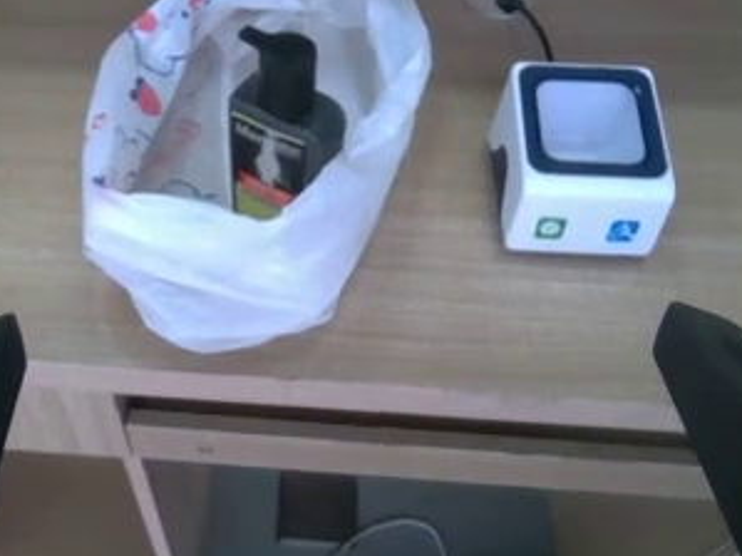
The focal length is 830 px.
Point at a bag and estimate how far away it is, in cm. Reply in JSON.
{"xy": [187, 259], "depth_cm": 43.8}
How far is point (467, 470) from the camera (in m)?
0.59
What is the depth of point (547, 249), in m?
0.52
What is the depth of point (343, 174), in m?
0.45
